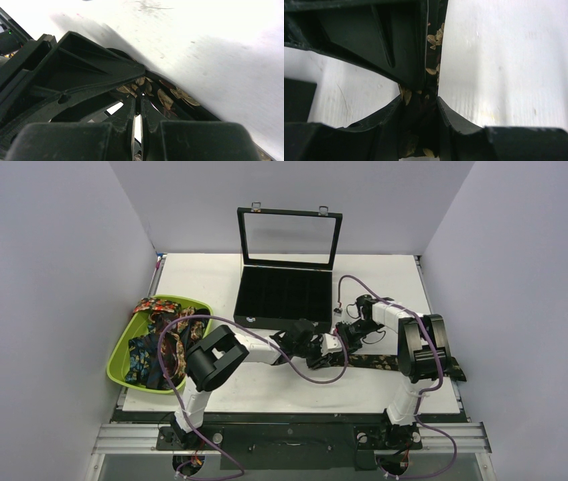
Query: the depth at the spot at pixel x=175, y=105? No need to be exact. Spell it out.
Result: one hundred forty-five millimetres
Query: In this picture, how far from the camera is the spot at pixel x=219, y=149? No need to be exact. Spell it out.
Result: thirty millimetres
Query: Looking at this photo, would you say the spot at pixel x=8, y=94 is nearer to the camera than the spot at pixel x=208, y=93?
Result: yes
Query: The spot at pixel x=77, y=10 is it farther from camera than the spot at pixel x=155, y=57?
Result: yes
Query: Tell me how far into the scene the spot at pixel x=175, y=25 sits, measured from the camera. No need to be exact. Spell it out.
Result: one hundred five millimetres
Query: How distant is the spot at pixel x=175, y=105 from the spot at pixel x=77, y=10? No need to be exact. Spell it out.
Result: one hundred fifty-nine millimetres
